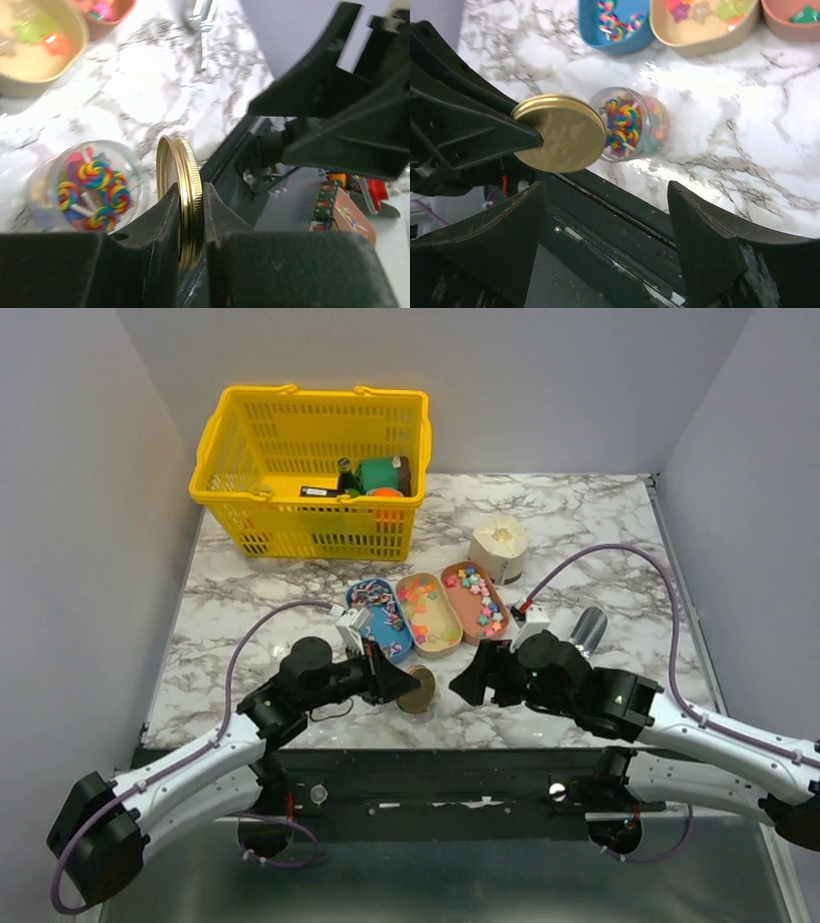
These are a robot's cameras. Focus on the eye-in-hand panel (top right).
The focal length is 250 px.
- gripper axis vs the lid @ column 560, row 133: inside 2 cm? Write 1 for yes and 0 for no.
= 0
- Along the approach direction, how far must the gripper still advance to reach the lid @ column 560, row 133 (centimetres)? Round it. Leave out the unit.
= 6
